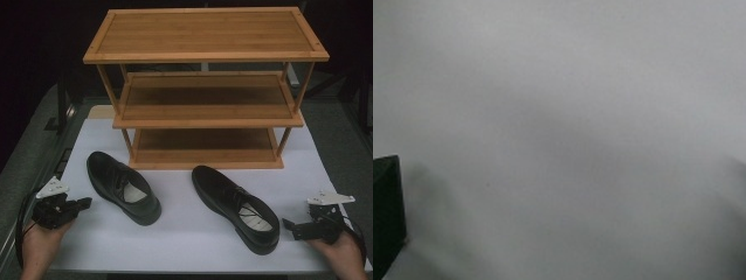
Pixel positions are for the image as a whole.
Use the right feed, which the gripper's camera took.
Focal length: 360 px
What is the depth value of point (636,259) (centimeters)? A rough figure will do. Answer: Around 12 centimeters.
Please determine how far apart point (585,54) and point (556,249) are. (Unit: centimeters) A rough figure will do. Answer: Best guess: 7 centimeters.
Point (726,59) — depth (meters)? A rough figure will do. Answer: Maybe 0.14 meters.
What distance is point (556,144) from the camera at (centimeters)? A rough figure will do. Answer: It's about 13 centimeters away.
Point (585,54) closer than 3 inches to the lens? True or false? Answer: False
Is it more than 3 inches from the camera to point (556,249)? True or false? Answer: True
